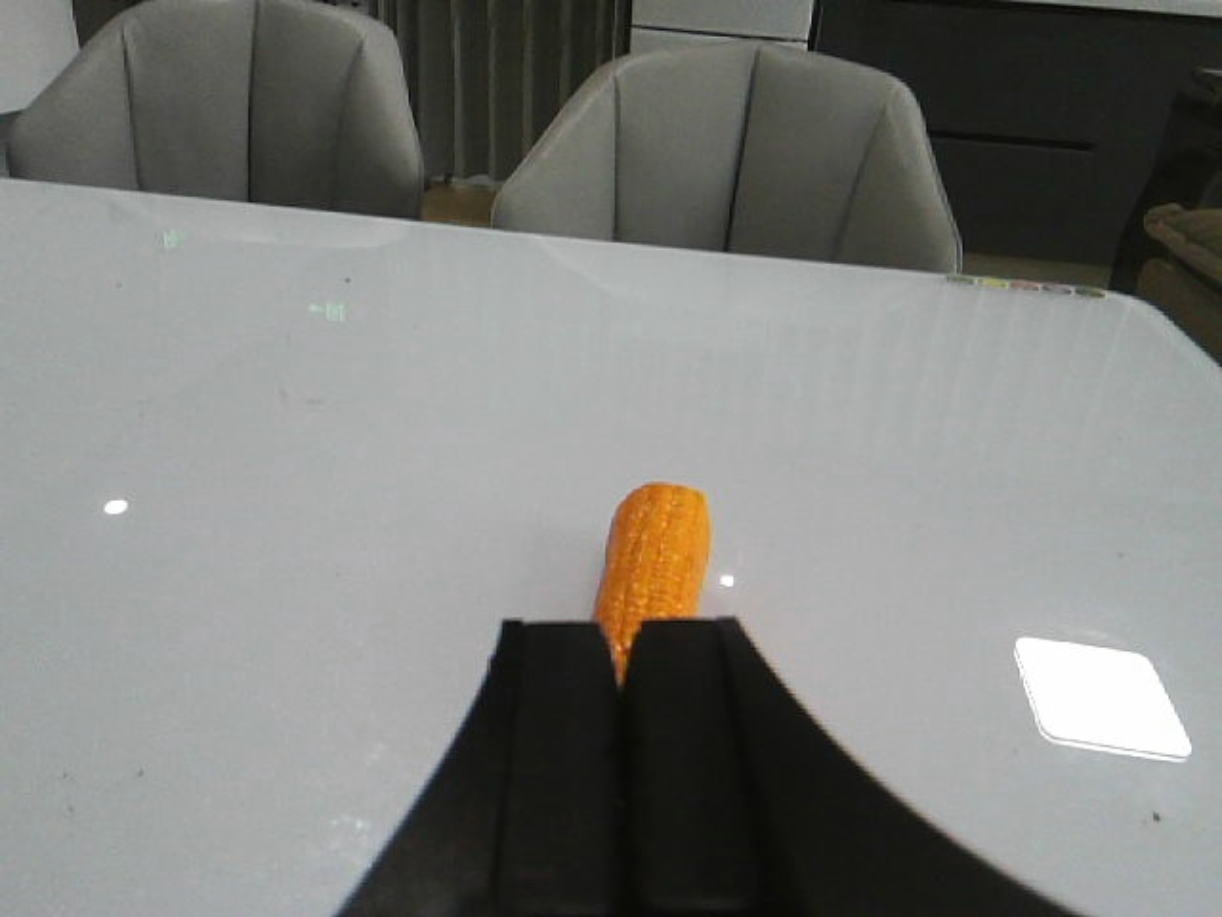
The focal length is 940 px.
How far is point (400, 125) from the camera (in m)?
1.076
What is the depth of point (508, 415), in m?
0.573
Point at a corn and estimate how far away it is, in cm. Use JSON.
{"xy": [659, 535], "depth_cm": 38.8}
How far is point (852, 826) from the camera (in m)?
0.074
